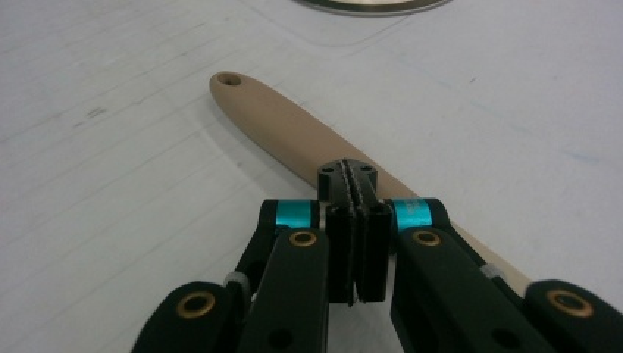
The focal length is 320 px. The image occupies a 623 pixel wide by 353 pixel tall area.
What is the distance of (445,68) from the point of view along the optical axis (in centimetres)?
16.1

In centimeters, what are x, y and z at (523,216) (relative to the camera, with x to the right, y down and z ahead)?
(7.6, 1.5, 11.3)

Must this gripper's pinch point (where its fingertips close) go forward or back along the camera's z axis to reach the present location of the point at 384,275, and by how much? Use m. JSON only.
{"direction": "back", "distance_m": 0.037}

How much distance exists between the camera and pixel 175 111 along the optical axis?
152 mm

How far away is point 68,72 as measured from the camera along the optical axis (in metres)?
0.173

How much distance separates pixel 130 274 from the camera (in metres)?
0.108

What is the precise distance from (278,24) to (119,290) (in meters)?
0.160

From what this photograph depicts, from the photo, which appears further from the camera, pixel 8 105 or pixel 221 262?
pixel 8 105

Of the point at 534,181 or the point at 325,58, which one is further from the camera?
the point at 325,58

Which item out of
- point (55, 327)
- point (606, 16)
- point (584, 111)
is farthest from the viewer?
point (606, 16)

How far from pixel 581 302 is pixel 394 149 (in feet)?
0.286

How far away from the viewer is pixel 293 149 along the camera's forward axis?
110mm

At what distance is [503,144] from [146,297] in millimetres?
146

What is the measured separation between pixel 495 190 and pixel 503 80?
0.067 meters

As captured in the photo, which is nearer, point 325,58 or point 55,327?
point 55,327

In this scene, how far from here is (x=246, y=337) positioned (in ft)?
0.149

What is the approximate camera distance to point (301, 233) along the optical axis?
0.071 m

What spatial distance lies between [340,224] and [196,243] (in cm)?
6.3

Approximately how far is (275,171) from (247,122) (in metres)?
0.023

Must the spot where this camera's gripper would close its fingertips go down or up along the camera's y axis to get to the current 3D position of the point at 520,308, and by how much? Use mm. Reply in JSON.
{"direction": "down", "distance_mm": 17}

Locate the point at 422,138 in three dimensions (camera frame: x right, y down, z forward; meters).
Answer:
(0.047, -0.016, 0.135)

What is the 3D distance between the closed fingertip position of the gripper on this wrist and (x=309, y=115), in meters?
0.033

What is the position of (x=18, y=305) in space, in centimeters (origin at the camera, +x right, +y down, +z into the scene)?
(-9.6, 4.2, 10.4)

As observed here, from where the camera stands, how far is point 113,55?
0.180 m

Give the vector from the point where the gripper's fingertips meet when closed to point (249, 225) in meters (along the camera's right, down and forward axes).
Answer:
(-0.032, 0.012, 0.004)

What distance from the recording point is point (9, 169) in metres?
0.136

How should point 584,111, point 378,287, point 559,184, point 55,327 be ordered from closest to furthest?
point 378,287 < point 55,327 < point 559,184 < point 584,111
